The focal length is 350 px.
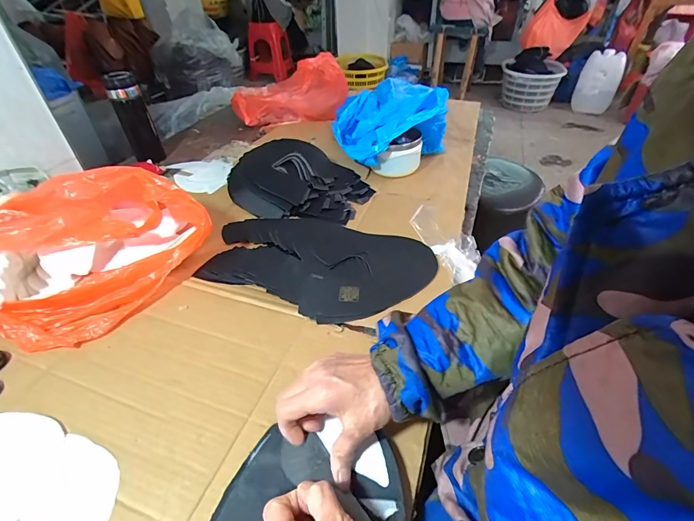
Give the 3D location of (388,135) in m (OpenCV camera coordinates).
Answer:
(0.086, -0.260, 0.730)

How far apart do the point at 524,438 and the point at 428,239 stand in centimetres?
48.8

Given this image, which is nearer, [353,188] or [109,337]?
[109,337]

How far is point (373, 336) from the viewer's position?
0.474 m

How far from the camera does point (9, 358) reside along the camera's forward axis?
1.458 feet

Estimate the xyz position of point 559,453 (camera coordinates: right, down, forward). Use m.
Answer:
(0.072, 0.065, 0.119)

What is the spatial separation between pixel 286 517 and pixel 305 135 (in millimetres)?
1038

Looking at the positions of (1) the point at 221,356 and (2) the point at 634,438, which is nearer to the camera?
(2) the point at 634,438

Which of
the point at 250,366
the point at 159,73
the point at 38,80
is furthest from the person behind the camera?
the point at 159,73

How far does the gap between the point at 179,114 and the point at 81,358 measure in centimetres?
117.4

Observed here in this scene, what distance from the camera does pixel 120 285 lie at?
51.5cm

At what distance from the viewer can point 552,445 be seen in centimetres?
12.1

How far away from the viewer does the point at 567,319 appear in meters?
0.145

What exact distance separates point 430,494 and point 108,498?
12.21 inches

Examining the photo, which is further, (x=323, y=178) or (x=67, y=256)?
(x=323, y=178)

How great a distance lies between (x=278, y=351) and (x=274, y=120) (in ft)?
2.667

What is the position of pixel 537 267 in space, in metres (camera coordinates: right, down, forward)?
(0.169, 0.006, 0.312)

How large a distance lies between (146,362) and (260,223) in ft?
1.007

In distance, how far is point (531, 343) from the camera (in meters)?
0.205

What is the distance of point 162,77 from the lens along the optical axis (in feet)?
7.717

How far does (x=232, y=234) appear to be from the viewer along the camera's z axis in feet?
2.125

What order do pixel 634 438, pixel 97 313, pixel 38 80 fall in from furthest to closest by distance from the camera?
1. pixel 38 80
2. pixel 97 313
3. pixel 634 438

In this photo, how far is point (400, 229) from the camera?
63.0 cm
